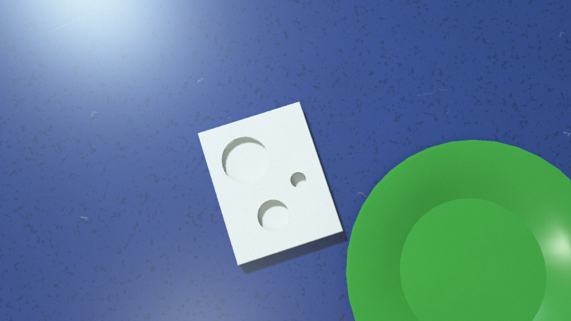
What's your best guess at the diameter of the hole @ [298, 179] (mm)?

10mm

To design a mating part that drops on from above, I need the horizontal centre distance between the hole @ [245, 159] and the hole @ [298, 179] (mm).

37mm

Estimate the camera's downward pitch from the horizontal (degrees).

82 degrees

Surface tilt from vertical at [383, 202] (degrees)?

69 degrees

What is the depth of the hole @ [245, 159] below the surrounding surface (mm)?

6mm

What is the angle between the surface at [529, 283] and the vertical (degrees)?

90 degrees

